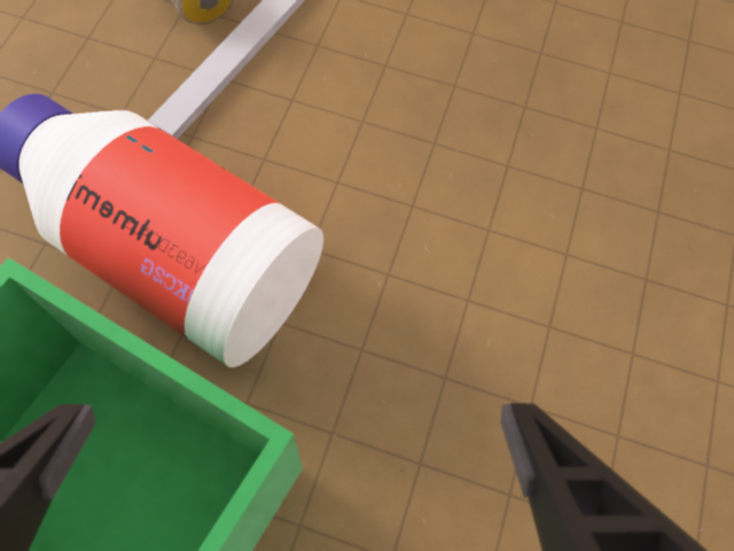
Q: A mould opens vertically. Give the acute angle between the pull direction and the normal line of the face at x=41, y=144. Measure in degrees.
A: 35 deg
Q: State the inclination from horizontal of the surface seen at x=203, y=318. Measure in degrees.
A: 55 deg
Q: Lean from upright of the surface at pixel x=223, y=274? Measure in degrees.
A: 69 deg
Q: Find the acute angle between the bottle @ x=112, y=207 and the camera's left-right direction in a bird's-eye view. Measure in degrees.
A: 34 deg
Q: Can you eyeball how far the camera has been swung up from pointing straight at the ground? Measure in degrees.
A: 24 deg
